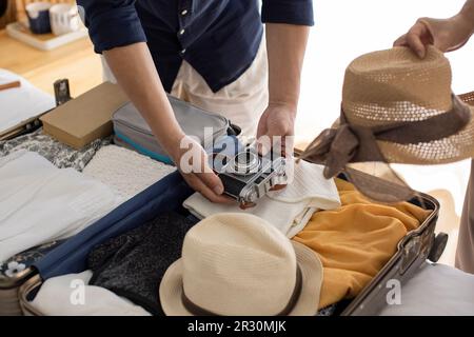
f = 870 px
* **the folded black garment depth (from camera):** 1.51m
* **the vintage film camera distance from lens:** 1.61m
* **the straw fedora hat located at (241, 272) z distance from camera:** 1.35m
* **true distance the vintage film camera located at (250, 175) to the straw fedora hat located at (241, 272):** 0.30m
